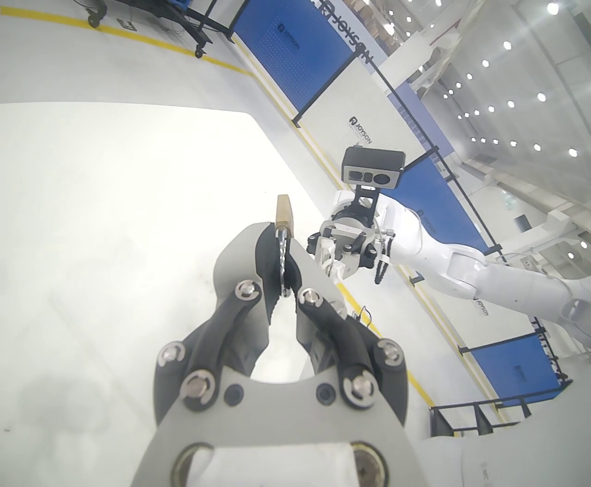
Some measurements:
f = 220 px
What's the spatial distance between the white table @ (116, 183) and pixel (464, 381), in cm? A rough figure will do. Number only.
418
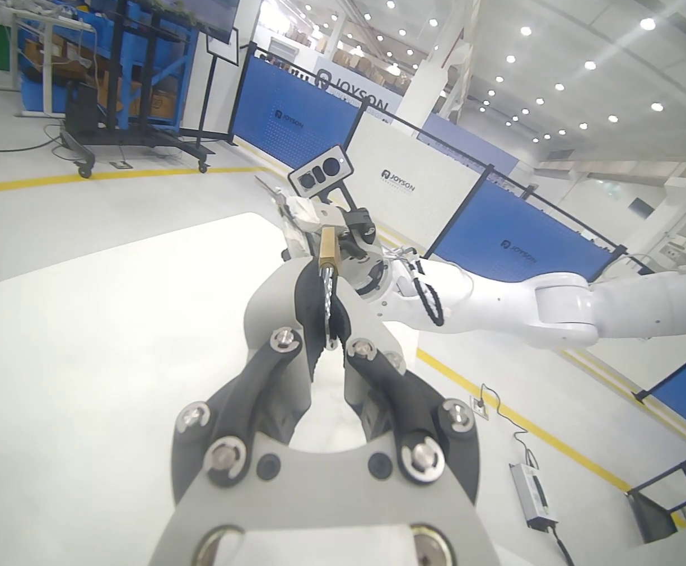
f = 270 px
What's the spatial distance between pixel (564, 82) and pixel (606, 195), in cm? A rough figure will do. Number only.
206
